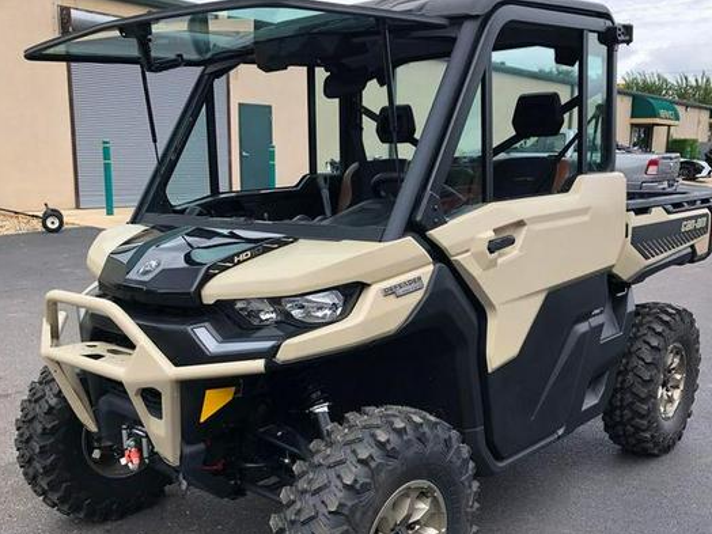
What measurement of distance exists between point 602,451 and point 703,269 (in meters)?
6.96

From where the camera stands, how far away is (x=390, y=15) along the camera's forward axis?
242 cm

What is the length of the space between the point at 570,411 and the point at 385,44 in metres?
1.85

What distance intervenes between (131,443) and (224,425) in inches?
15.8

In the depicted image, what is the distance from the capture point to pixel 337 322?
7.83ft

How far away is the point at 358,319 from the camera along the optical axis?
7.85 ft

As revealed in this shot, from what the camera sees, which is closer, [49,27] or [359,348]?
[359,348]

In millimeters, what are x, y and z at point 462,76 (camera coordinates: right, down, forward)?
(389, -694, 2754)

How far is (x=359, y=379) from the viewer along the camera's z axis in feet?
9.81

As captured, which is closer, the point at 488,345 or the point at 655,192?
the point at 488,345

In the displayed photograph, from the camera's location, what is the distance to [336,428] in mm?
2506

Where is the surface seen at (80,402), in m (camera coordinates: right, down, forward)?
(-1.02, 0.50, 2.81)

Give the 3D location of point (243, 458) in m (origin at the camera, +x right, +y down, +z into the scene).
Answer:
(-0.41, 0.71, 2.80)

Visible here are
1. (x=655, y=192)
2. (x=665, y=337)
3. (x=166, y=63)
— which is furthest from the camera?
(x=655, y=192)

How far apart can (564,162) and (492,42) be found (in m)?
0.83

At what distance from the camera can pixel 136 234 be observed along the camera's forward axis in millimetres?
3115

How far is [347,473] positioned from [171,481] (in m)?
1.46

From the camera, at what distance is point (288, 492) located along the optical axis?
7.89 feet

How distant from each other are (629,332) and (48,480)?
9.28 feet

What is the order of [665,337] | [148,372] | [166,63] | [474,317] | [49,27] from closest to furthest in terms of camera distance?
[148,372]
[474,317]
[166,63]
[665,337]
[49,27]

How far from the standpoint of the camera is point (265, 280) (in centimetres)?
237

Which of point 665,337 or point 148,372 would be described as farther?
point 665,337

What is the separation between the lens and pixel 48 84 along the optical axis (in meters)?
14.2
